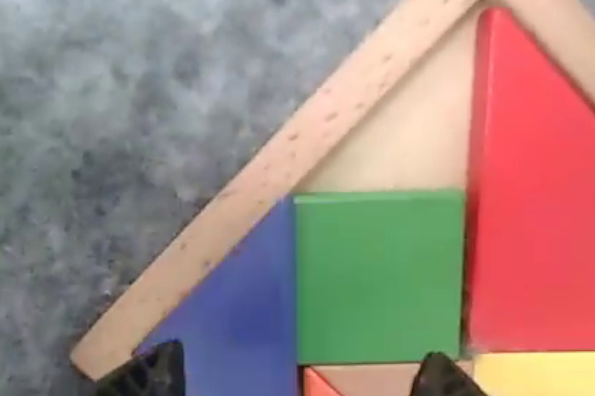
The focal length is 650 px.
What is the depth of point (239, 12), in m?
0.134
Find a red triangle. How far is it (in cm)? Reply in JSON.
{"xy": [571, 190], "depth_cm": 13.1}
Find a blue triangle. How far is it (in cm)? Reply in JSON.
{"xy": [244, 350], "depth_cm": 13.9}
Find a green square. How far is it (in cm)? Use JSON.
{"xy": [379, 275], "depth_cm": 13.6}
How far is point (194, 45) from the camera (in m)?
0.135
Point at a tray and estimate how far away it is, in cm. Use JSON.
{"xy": [340, 117], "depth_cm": 13.2}
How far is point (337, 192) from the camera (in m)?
0.136
